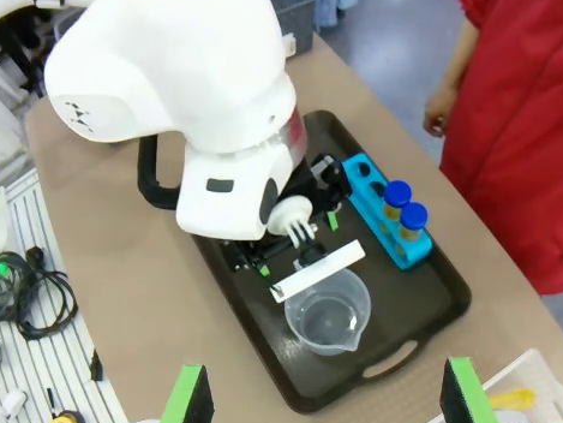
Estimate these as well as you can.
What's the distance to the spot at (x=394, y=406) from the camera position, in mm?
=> 513
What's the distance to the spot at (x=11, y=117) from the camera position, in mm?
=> 1924
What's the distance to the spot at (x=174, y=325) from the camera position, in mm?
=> 597
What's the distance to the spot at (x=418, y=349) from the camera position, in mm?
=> 511
